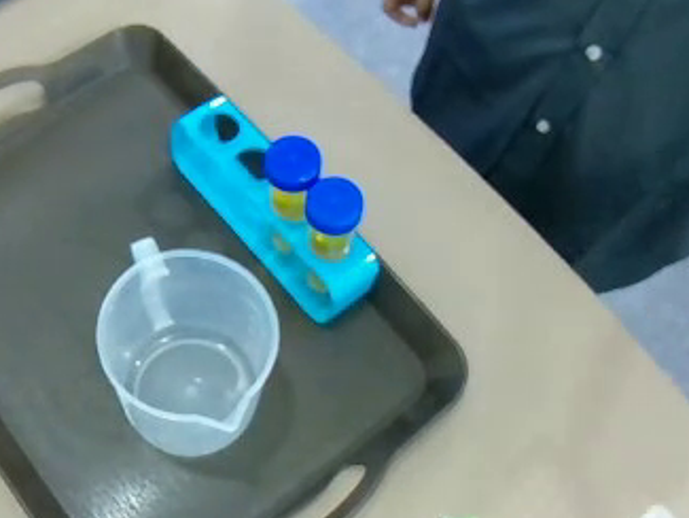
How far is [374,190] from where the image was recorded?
23.23 inches

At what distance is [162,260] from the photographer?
40.7cm

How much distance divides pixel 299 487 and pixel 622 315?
130.2cm

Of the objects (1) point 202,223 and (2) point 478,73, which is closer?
(1) point 202,223

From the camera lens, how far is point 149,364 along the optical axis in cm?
49.1

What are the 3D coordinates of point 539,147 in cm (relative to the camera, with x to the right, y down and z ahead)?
(18.2, -10.3, 69.7)

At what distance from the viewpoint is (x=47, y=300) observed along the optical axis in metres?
0.502

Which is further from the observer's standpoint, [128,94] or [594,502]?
[128,94]

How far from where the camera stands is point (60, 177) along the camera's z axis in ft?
1.797

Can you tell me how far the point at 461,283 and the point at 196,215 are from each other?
0.200 metres

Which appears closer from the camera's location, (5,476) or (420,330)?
(5,476)

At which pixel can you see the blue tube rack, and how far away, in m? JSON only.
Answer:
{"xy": [219, 147], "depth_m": 0.514}

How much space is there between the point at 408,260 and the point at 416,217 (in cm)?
3.7

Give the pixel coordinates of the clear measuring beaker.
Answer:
(187, 353)

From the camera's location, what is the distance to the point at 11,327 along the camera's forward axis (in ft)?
1.605

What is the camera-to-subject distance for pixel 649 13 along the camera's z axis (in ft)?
1.800

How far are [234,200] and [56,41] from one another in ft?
0.796

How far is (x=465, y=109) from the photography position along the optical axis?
29.78 inches

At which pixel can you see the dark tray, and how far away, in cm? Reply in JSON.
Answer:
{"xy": [1, 266], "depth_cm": 50.8}

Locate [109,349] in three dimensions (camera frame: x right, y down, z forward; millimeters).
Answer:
(-125, 48, 396)
